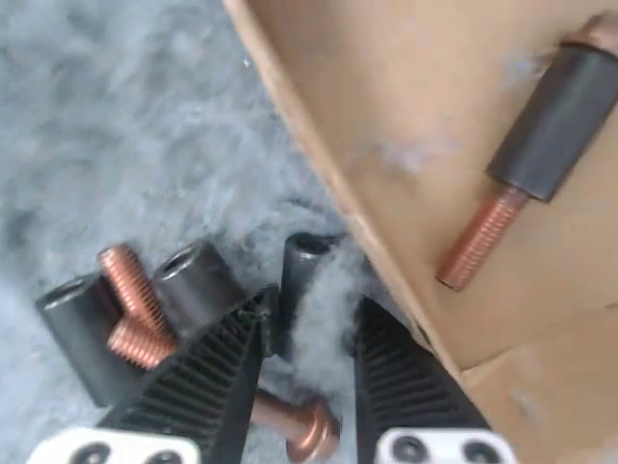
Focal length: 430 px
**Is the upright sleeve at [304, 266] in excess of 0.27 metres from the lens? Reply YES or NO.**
NO

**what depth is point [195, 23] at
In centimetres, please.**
Around 11.2 centimetres

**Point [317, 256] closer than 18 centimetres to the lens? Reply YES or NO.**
YES

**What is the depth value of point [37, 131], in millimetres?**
Around 117 millimetres

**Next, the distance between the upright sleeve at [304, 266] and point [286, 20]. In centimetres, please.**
Around 6.4 centimetres

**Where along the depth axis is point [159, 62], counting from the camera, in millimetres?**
Around 114 millimetres

